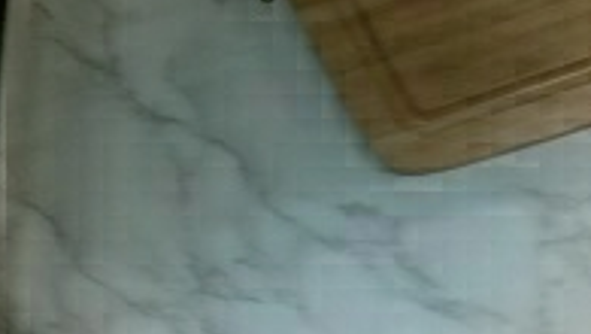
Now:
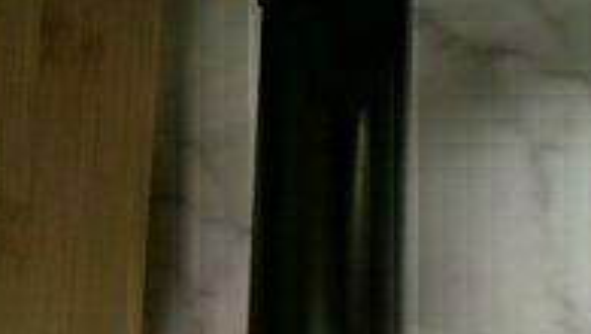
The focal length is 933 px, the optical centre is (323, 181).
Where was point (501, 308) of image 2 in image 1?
[159, 258]
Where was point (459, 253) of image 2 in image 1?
[140, 228]
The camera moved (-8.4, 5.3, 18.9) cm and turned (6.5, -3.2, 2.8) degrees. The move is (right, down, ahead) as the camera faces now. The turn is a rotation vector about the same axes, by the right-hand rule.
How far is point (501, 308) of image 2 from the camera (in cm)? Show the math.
Match in image 1: (159, 258)
Lens distortion: small
Without the rotation = (159, 258) rotated by (-6.5, 3.2, -2.8) degrees = (217, 372)
Parallax in x = 217 - 501 = -284 px
Pixels from centre = 217 - 323 = -106 px
Depth = (focal length · move right - pixels from centre · move ahead) / parallax = (933 · (-8.4) - (-106) · 18.9) / (-284) = (-7837.2 - (-2003.4)) / (-284) = -5833.8 / (-284) = 20.5 cm
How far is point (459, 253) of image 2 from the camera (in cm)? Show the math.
Match in image 1: (140, 228)
Lens distortion: small
Without the rotation = (140, 228) rotated by (-6.5, 3.2, -2.8) degrees = (197, 342)
Parallax in x = 197 - 459 = -262 px
Pixels from centre = 197 - 323 = -126 px
Depth = (focal length · move right - pixels from centre · move ahead) / parallax = (933 · (-8.4) - (-126) · 18.9) / (-262) = (-7837.2 - (-2381.4)) / (-262) = -5455.8 / (-262) = 20.8 cm
